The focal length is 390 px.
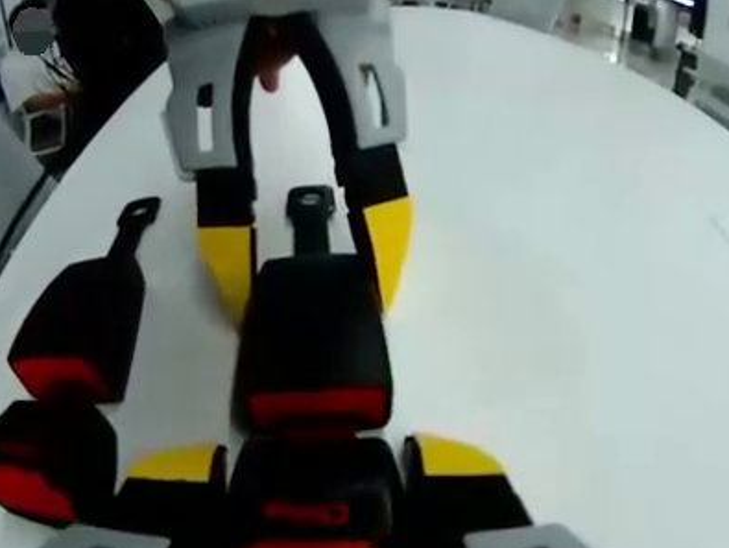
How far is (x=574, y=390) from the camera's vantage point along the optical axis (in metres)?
0.145

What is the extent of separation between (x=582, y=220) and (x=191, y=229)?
255mm

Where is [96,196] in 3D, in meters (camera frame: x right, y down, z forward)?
(-0.206, -0.062, 0.248)

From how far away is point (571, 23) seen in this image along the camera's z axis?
165.39 inches

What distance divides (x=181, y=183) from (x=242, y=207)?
0.154 m

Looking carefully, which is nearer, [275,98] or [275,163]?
[275,163]

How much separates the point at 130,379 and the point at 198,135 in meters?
0.105

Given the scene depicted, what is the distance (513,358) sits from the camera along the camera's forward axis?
157 millimetres

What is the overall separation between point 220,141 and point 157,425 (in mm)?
111

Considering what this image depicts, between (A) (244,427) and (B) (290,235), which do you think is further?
(B) (290,235)

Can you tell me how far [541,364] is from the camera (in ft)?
0.510

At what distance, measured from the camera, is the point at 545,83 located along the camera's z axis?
49.2 cm

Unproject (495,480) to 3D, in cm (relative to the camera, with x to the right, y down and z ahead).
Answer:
(3.3, 4.8, 7.9)

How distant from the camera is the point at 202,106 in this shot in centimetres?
12.8

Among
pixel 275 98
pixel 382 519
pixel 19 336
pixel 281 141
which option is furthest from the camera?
pixel 275 98

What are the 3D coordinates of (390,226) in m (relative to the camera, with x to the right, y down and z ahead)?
(0.010, -0.019, 0.151)

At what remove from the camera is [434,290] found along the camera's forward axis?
0.608ft

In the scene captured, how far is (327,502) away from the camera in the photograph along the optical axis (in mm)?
89

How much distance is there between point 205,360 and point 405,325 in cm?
8.7

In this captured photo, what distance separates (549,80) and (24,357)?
0.684 meters

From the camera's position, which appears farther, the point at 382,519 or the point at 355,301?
the point at 355,301

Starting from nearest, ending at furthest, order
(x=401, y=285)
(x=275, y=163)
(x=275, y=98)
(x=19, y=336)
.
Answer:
(x=19, y=336) < (x=401, y=285) < (x=275, y=163) < (x=275, y=98)

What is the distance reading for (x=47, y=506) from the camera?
74mm
